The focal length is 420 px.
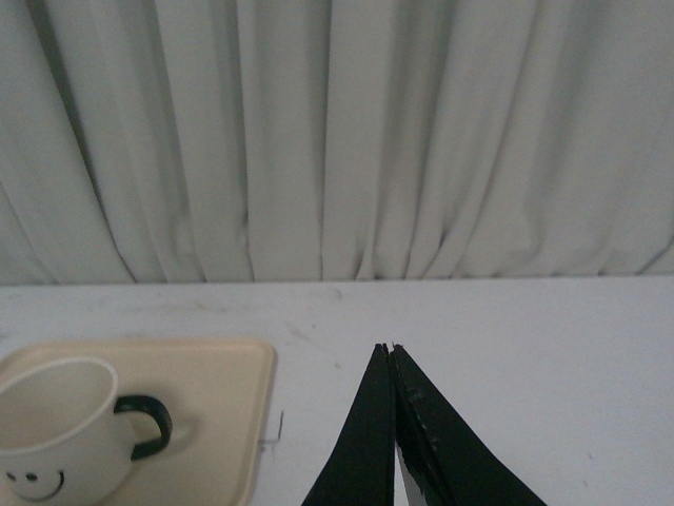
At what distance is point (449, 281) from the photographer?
0.63m

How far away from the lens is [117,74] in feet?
1.42

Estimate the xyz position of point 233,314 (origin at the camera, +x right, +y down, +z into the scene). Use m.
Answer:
(-0.140, 0.076, 0.561)

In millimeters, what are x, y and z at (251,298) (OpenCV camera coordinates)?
(-122, 58, 592)

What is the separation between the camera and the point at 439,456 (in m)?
0.07

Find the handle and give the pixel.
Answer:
[145, 426]

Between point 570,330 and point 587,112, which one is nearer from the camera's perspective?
point 587,112

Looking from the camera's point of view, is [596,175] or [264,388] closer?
[264,388]

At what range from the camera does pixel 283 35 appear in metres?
0.43

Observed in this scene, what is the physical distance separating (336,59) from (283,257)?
0.888ft

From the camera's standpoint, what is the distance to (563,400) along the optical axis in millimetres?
429

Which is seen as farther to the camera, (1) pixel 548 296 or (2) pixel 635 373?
(1) pixel 548 296

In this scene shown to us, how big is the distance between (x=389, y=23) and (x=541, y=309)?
0.41m

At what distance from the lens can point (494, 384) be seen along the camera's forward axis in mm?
450

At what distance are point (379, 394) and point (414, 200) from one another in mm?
495

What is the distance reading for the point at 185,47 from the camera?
430mm

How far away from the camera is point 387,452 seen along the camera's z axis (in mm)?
66

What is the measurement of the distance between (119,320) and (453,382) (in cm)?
42.6

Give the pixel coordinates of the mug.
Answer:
(62,432)
